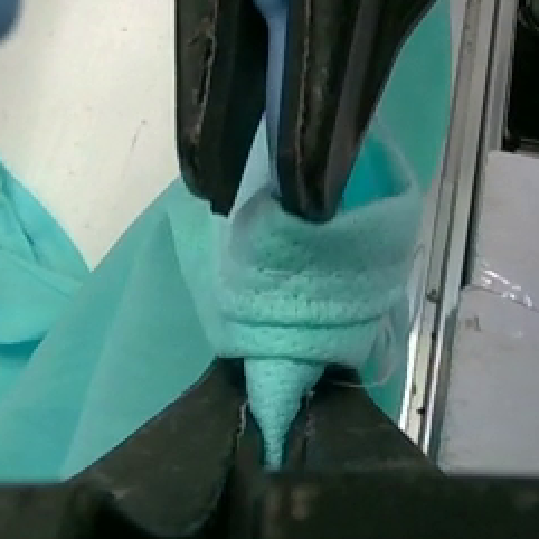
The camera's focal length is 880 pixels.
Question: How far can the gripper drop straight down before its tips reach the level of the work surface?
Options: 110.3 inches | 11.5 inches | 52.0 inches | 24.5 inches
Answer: 11.5 inches

